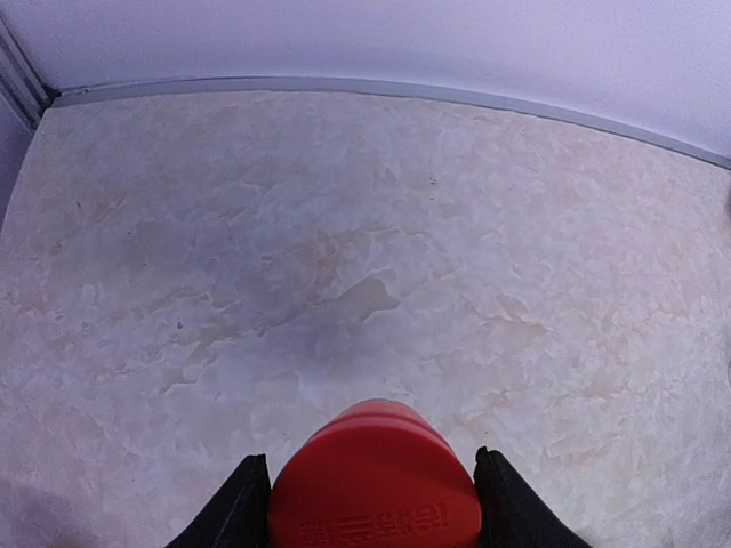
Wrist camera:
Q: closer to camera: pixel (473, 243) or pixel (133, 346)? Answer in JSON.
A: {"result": "pixel (133, 346)"}
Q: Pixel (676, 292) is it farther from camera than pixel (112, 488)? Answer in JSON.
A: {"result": true}
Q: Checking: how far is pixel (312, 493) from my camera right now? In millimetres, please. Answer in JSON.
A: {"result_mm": 79}
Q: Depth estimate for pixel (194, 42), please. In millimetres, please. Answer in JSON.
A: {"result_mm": 314}
